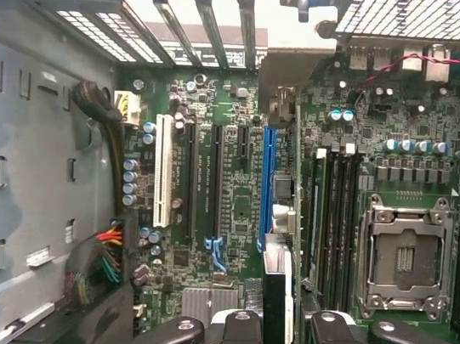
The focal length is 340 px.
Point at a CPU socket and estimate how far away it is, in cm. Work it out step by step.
Position in the image: (405, 242)
Edge pixels: (402, 309), (407, 208)
Size in pixels = sqrt((407 - 402)^2 + (309 - 208)^2) = 101 px
Physical size: about 8.3 cm
Distance from the camera = focal length * physical size / size in pixels = 340 * 8.3 / 101 = 27.9 cm
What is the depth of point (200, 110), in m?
0.266
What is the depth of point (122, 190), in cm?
26.4
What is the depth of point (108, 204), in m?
0.258
